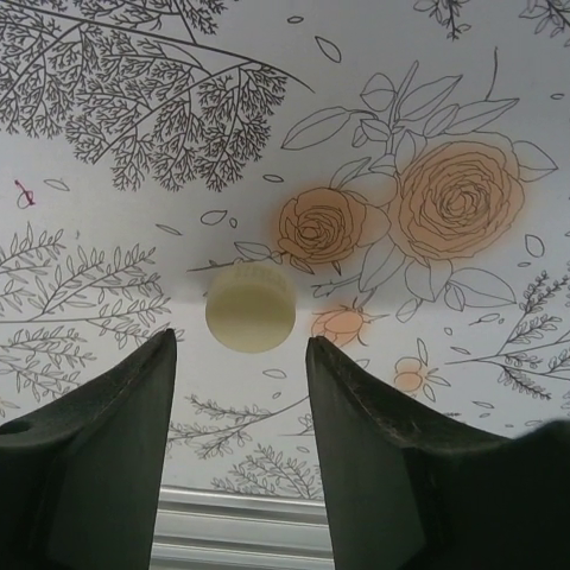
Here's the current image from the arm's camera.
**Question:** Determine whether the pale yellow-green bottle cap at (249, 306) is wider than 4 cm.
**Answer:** no

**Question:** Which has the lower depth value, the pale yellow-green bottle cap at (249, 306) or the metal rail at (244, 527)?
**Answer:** The pale yellow-green bottle cap, it seems.

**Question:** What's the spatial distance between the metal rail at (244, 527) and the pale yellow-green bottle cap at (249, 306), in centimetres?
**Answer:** About 14.2 cm apart.

